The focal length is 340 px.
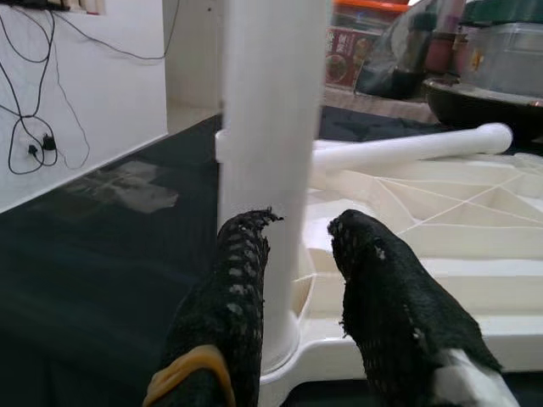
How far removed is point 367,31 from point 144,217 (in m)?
0.97

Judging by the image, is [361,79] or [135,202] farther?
[361,79]

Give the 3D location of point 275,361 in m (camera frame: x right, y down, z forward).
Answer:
(0.002, 0.080, 0.168)

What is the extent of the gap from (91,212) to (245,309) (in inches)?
12.11

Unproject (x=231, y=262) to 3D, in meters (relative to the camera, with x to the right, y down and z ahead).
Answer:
(-0.009, 0.013, 0.073)

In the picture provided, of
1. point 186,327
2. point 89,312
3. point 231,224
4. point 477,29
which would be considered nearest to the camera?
point 186,327

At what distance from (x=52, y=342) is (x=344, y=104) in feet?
3.49

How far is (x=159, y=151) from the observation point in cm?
47.9

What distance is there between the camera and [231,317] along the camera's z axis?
6.1 centimetres

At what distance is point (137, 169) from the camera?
1.377ft

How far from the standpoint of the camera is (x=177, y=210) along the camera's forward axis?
1.133ft

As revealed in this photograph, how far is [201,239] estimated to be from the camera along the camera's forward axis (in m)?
0.31

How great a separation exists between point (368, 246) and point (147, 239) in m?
0.26

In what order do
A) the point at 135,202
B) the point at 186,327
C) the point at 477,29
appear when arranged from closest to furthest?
the point at 186,327
the point at 135,202
the point at 477,29

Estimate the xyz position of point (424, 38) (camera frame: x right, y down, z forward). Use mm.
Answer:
(460, -483, 1024)

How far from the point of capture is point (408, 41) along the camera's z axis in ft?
3.36

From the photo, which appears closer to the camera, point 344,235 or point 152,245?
point 344,235

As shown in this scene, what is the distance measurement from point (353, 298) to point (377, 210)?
23.7cm

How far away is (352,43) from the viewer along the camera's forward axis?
1.06 metres

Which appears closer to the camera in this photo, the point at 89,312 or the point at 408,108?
the point at 89,312

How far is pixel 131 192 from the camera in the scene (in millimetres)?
365

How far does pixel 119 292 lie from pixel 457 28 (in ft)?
3.79

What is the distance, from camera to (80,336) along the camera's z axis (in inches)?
8.05
